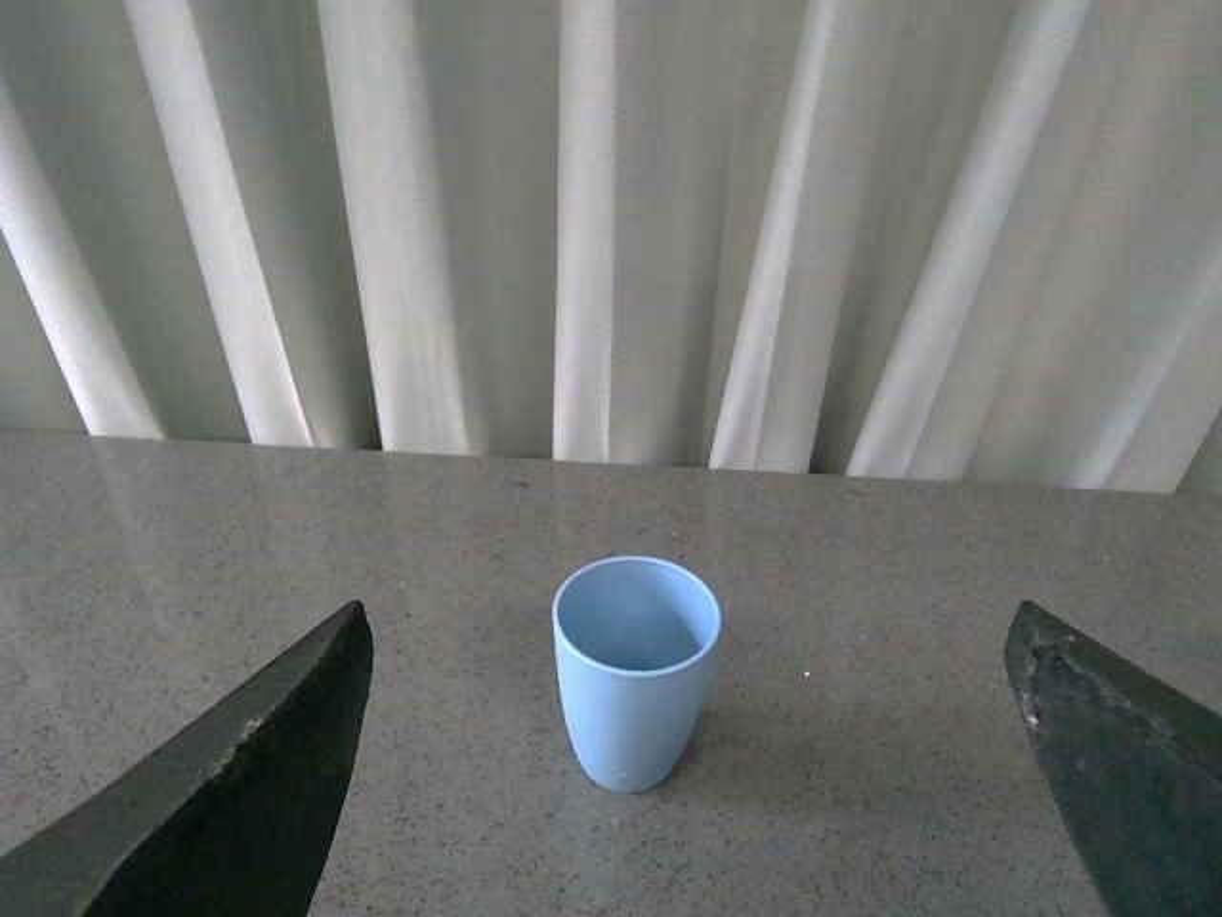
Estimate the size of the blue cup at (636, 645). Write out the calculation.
Physical size ~ 11.8 cm
Edges: (636, 556), (636, 791)
Size in pixels = 791 - 556 = 235 px
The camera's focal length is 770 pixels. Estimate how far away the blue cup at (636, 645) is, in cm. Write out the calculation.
Distance = focal length * physical size / size in pixels = 770 * 11.8 / 235 = 38.7 cm
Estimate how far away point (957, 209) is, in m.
0.51
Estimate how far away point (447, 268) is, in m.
0.57
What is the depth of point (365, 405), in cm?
69.4
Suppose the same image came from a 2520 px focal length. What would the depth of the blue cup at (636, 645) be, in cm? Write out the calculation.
Distance = focal length * physical size / size in pixels = 2520 * 11.8 / 235 = 126.5 cm
